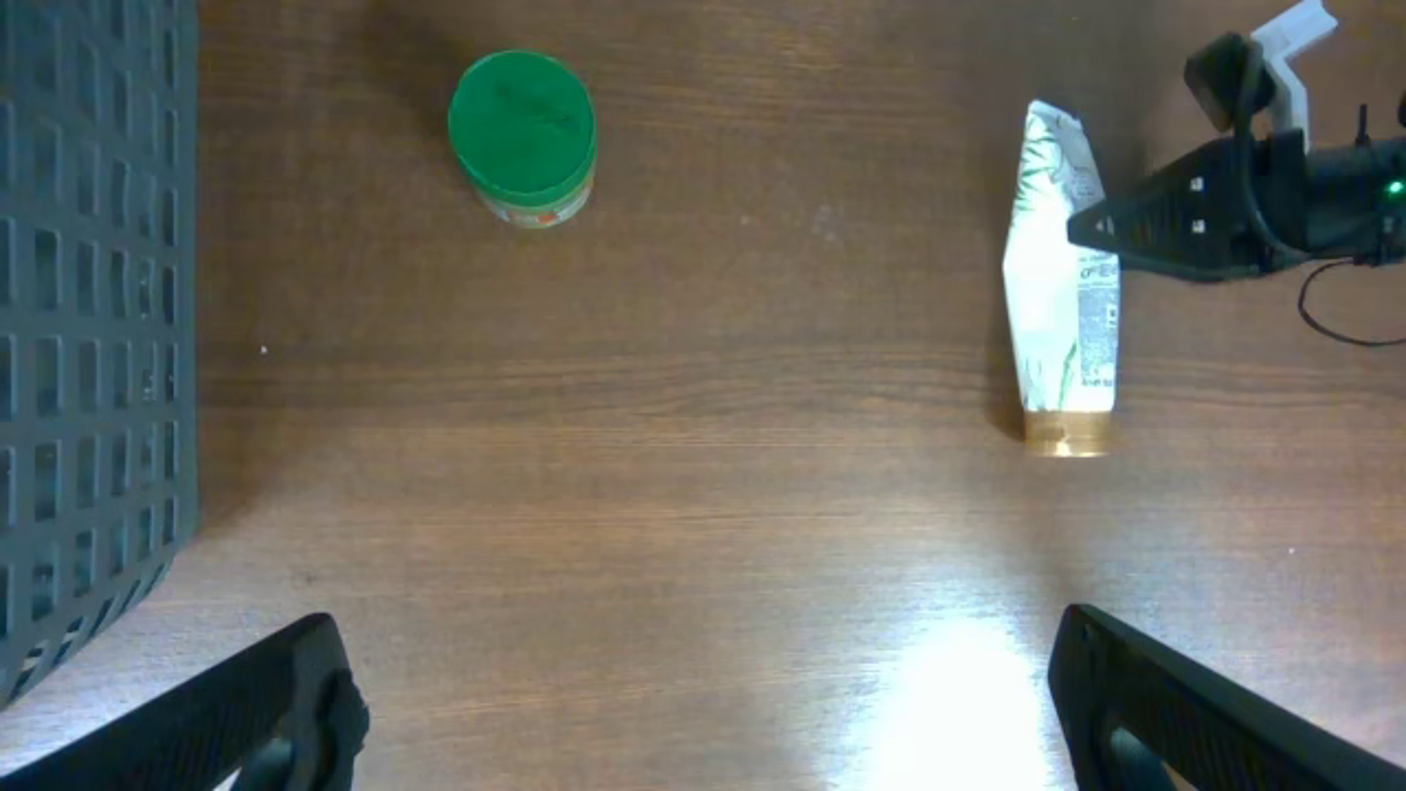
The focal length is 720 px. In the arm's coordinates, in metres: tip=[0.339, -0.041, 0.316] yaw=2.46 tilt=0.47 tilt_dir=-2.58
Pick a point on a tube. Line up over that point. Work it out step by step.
Tube: at (1062, 275)
Going straight down, the gripper lands at: (611, 447)
Gap right in the picture ≈ 0.264 m
Gap up in the picture ≈ 0.106 m
Picture right, in the arm's axes = (cos(yaw), sin(yaw)) = (cos(2.46), sin(2.46)) = (-0.777, 0.630)
Picture up, in the arm's axes = (-sin(yaw), cos(yaw)) = (-0.630, -0.777)
Move = gap right × picture right + gap up × picture up = 0.264 × (-0.777, 0.630) + 0.106 × (-0.630, -0.777) = (-0.272, 0.084) m
Target = tip + move = (0.339, -0.041) + (-0.272, 0.084) = (0.067, 0.043) m
Length of the move = √((-0.272)² + 0.084²) = 0.285 m
Lined up to begin with (within 0.02 m)? 0.285 ≥ 0.02, so no
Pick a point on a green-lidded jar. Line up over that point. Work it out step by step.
Green-lidded jar: at (519, 108)
Going straight down, the gripper lands at: (611, 447)
Gap right in the picture ≈ -0.047 m
Gap up in the picture ≈ 0.161 m
Picture right, in the arm's axes = (cos(yaw), sin(yaw)) = (cos(2.46), sin(2.46)) = (-0.777, 0.630)
Picture up, in the arm's axes = (-sin(yaw), cos(yaw)) = (-0.630, -0.777)
Move = gap right × picture right + gap up × picture up = -0.047 × (-0.777, 0.630) + 0.161 × (-0.630, -0.777) = (-0.065, -0.155) m
Target = tip + move = (0.339, -0.041) + (-0.065, -0.155) = (0.274, -0.196) m
Length of the move = √((-0.065)² + (-0.155)²) = 0.168 m
Lined up to begin with (within 0.02 m)? 0.168 ≥ 0.02, so no
